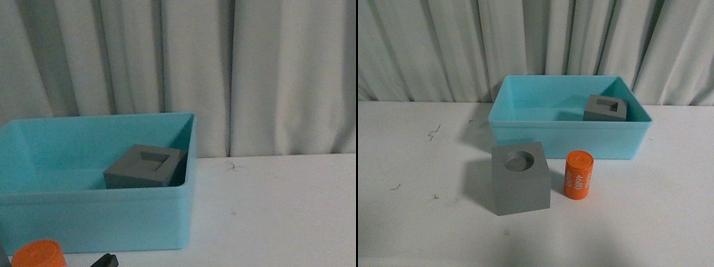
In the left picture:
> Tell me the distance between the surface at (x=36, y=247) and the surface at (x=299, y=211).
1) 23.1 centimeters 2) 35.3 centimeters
2) 35.3 centimeters
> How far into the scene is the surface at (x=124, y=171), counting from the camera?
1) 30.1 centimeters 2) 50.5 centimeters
2) 50.5 centimeters
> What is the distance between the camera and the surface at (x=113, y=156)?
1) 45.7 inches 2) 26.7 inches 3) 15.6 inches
2) 26.7 inches
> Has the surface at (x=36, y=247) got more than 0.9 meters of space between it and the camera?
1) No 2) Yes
1) No
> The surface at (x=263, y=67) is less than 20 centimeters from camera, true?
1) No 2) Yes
1) No
